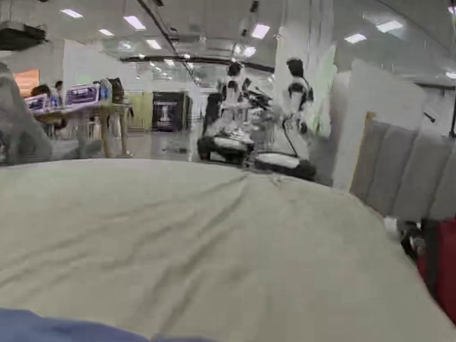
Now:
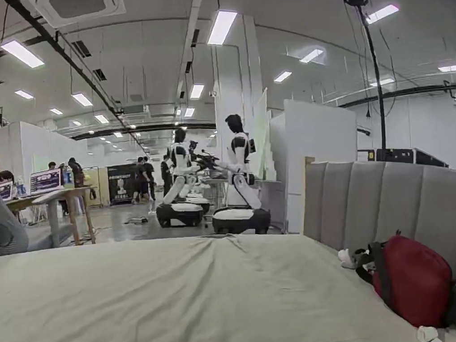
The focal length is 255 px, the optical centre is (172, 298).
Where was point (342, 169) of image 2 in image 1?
[406, 134]
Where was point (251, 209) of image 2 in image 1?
[298, 158]
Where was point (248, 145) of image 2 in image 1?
[306, 94]
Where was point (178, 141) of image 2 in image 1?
[231, 74]
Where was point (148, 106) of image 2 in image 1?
[205, 38]
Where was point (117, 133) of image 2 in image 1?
[169, 60]
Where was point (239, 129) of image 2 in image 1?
[300, 74]
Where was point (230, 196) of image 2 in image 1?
[278, 141]
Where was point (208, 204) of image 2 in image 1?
[253, 145]
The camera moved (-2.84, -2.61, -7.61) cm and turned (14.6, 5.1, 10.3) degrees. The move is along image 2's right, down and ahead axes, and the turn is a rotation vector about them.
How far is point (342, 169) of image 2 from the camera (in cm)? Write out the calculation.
Same point in image 1: (406, 134)
Lens distortion: too large to triangulate
Estimated depth ≈ 72.5 cm
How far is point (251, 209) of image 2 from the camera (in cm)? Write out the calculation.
Same point in image 1: (298, 158)
Lens distortion: too large to triangulate
Estimated depth ≈ 290.9 cm
